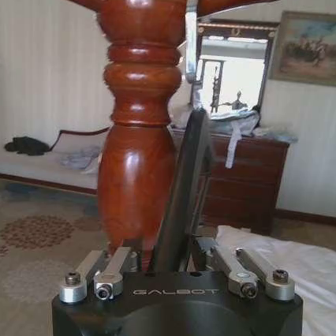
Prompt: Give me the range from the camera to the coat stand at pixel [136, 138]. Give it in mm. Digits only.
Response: 281

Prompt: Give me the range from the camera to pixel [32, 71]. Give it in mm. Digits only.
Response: 3385

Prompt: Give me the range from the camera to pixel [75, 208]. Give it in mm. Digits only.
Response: 2979

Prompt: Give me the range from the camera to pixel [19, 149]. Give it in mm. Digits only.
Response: 3327

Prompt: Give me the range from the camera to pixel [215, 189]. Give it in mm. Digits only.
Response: 2941

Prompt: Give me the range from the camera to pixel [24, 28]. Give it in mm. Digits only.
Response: 3286

